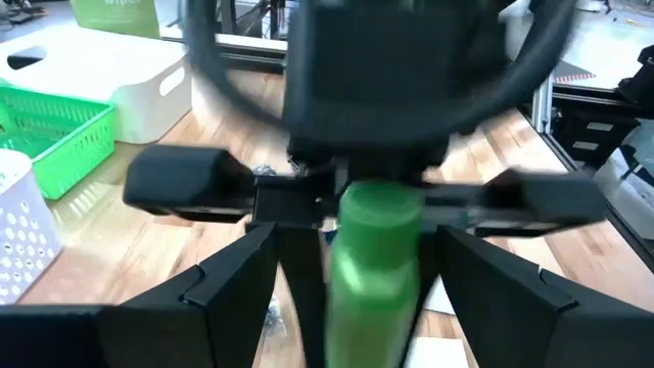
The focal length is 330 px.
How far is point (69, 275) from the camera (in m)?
0.258
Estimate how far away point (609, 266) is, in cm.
32.2
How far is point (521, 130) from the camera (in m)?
0.527
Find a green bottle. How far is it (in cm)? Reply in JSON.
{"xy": [373, 284], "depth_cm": 9.0}
